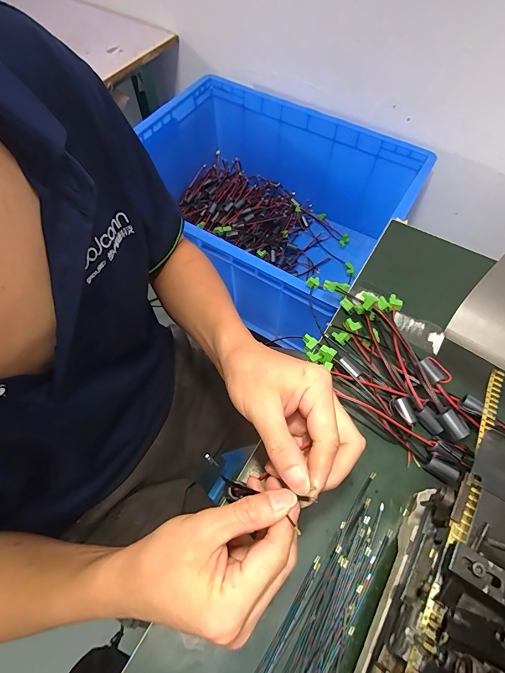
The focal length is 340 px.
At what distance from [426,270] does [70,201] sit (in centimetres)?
49.9

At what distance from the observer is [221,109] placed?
2.570 feet

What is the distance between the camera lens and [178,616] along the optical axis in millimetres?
204

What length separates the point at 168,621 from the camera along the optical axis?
0.689 feet

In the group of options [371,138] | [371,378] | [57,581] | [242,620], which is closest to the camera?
[242,620]

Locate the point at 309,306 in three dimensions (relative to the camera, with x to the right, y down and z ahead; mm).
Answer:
(88, -46, 522)

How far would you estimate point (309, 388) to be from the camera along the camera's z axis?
25.7cm

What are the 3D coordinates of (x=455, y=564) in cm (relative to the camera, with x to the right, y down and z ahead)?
(13.0, 14.6, 21.7)

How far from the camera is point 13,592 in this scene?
249 mm

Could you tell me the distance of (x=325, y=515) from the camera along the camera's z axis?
0.332m

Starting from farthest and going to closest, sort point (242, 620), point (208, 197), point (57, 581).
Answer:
point (208, 197) → point (57, 581) → point (242, 620)

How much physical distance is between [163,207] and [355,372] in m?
0.280

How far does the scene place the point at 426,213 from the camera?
0.774 metres

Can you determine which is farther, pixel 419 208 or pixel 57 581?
pixel 419 208

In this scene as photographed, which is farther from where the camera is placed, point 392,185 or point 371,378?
point 392,185

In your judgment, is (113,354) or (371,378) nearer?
(113,354)

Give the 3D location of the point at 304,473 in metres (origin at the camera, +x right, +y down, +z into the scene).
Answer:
(0.037, 0.096, 0.238)

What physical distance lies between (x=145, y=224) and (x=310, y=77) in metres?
0.680

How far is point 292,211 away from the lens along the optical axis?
0.837m

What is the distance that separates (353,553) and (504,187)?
69.1 centimetres

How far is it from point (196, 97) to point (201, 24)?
0.573 feet

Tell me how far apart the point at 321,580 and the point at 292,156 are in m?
0.794

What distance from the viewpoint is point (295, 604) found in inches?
11.76
